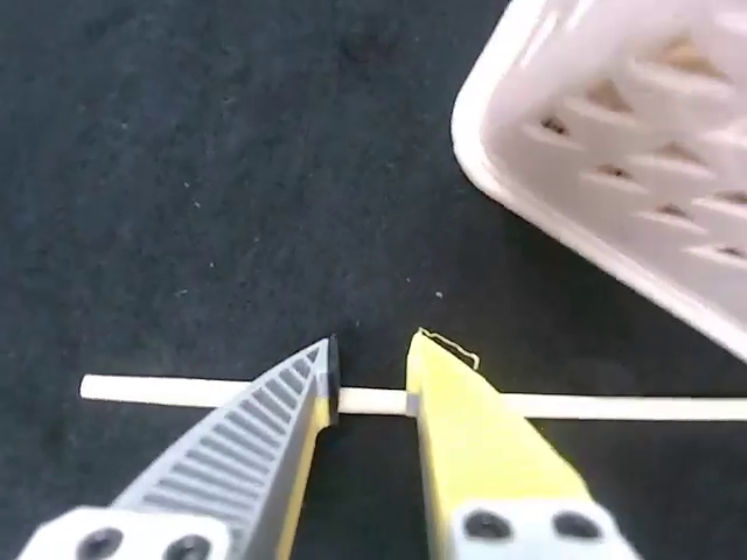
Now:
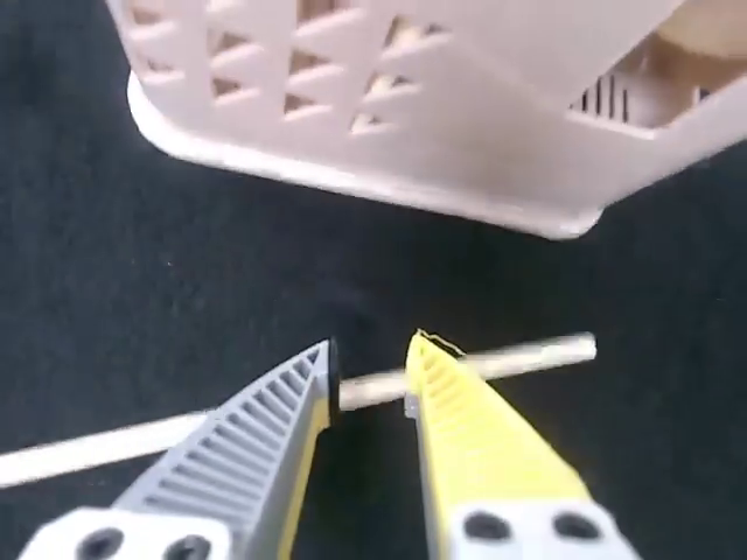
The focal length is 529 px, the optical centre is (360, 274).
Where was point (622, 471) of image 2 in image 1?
out of view
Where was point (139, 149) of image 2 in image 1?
[445, 168]
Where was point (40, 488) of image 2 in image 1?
hidden
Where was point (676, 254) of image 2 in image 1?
out of view
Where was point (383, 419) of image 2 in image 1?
hidden
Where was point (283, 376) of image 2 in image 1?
on the gripper
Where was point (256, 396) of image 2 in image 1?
on the gripper
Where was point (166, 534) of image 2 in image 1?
on the gripper
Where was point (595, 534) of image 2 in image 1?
on the gripper
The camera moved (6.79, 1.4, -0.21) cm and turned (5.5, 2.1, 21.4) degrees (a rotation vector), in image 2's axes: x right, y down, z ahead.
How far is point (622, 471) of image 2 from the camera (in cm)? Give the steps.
In image 1: out of view, so can't triangulate
Estimated depth ≈ 15.3 cm
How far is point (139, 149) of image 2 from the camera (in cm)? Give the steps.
In image 1: (445, 168)
Lens distortion: small
Corrected for the turn = (445, 168) rotated by (-5.5, -2.1, -21.4) degrees = (390, 200)
Shift in x = 390 - 139 = 251 px
Pixels from centre = 390 - 360 = 30 px
Depth = (focal length * move right - pixels from centre * move ahead) / shift = (529 * 6.79 - 30 * (-0.21)) / 251 = (3591.91 - (-6.3)) / 251 = 3598.21 / 251 = 14.3 cm
